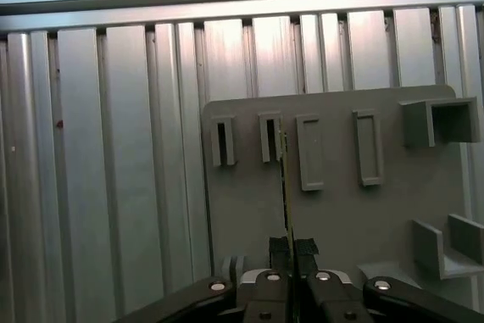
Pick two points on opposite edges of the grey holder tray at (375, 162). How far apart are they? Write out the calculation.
Real size ≈ 20.6 cm
Edge pixels: (209, 212), (462, 194)
Size in the image = √((462 - 209)² + (212 - 194)²) = 254 px
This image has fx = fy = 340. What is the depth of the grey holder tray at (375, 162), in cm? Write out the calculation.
Distance = focal length · real size / size in the image = 340 · 20.6 / 254 = 27.6 cm
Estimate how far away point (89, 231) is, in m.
0.267
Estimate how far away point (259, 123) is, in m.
0.266
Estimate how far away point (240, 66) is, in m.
0.276
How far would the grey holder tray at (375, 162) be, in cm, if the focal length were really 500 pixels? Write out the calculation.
Distance = focal length · real size / size in the image = 500 · 20.6 / 254 = 40.6 cm
